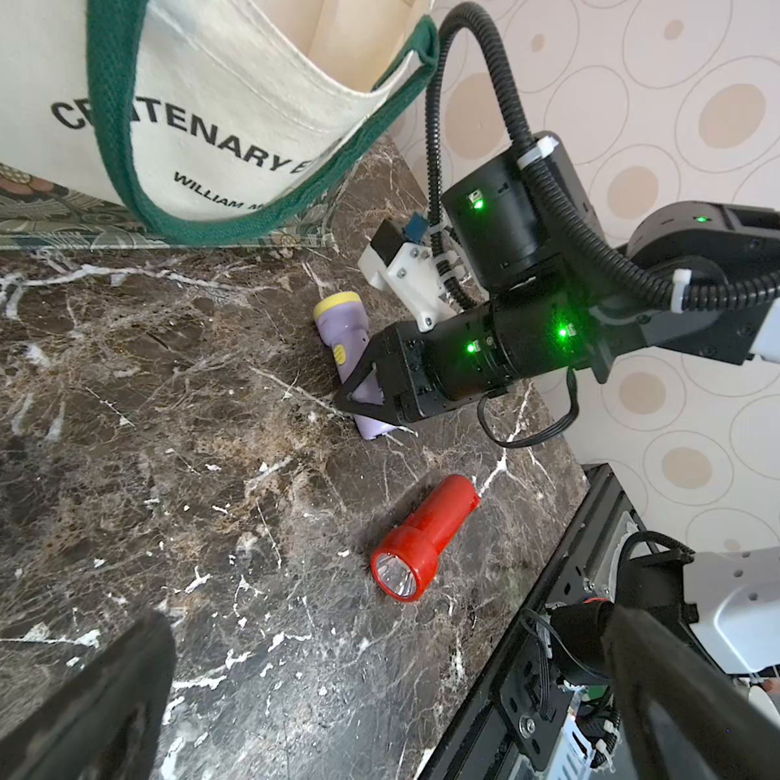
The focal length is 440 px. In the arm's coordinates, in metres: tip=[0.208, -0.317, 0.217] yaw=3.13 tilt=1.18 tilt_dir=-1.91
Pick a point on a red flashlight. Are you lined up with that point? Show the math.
Red flashlight: pixel (405, 556)
Spot straight below the gripper: (145, 677)
Gap right in the image ≈ 0.142 m
Gap up in the image ≈ 0.072 m
Image right, in the arm's axes = (cos(yaw), sin(yaw)) = (cos(3.13), sin(3.13)) = (-1.000, 0.012)
Image up, in the arm's axes = (-sin(yaw), cos(yaw)) = (-0.012, -1.000)
Move = gap right × image right + gap up × image up = 0.142 × (-1.000, 0.012) + 0.072 × (-0.012, -1.000) = (-0.143, -0.070) m
Goal = tip + move = (0.208, -0.317) + (-0.143, -0.070) = (0.065, -0.387) m
Distance to move = √((-0.143)² + (-0.070)²) = 0.159 m
Lined up (within 0.02 m)? 0.159 ≥ 0.02, so no
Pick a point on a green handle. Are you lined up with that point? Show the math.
Green handle: pixel (106, 55)
Spot straight below the gripper: (145, 677)
Gap right in the image ≈ -0.103 m
Gap up in the image ≈ 0.162 m
Image right, in the arm's axes = (cos(yaw), sin(yaw)) = (cos(3.13), sin(3.13)) = (-1.000, 0.012)
Image up, in the arm's axes = (-sin(yaw), cos(yaw)) = (-0.012, -1.000)
Move = gap right × image right + gap up × image up = -0.103 × (-1.000, 0.012) + 0.162 × (-0.012, -1.000) = (0.101, -0.163) m
Goal = tip + move = (0.208, -0.317) + (0.101, -0.163) = (0.309, -0.480) m
Distance to move = √(0.101² + (-0.163)²) = 0.192 m
Lined up (within 0.02 m)? 0.192 ≥ 0.02, so no
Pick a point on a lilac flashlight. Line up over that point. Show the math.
Lilac flashlight: pixel (340, 315)
Spot straight below the gripper: (145, 677)
Gap right in the image ≈ 0.075 m
Gap up in the image ≈ 0.254 m
Image right, in the arm's axes = (cos(yaw), sin(yaw)) = (cos(3.13), sin(3.13)) = (-1.000, 0.012)
Image up, in the arm's axes = (-sin(yaw), cos(yaw)) = (-0.012, -1.000)
Move = gap right × image right + gap up × image up = 0.075 × (-1.000, 0.012) + 0.254 × (-0.012, -1.000) = (-0.078, -0.253) m
Goal = tip + move = (0.208, -0.317) + (-0.078, -0.253) = (0.130, -0.570) m
Distance to move = √((-0.078)² + (-0.253)²) = 0.265 m
Lined up to begin with (within 0.02 m)? 0.265 ≥ 0.02, so no
